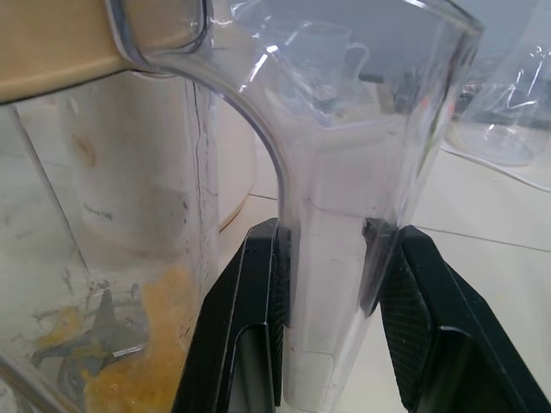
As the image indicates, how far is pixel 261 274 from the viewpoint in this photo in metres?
0.070

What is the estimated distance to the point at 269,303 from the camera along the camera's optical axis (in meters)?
0.066

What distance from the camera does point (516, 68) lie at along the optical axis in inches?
15.18

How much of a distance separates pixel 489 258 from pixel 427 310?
0.842 feet

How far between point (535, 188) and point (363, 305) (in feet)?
1.317

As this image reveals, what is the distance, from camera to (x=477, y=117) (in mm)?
446

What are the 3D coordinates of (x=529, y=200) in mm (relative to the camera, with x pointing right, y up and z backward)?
(267, 6, -351)

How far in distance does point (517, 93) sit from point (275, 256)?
18.35 inches

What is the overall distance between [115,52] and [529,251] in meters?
0.337

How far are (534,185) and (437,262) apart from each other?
1.293ft

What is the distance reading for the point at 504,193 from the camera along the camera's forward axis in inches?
14.08

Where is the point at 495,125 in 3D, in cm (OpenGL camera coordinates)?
(29.1, 10.7, -44.1)

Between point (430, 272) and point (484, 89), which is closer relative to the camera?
point (430, 272)

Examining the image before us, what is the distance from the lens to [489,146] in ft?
1.398

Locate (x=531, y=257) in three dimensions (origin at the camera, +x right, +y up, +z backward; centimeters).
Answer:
(21.3, -4.2, -27.8)

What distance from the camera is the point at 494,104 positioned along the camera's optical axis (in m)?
0.425

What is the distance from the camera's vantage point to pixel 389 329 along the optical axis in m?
0.081

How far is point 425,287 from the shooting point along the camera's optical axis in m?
0.066

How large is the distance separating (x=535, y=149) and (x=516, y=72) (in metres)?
0.110
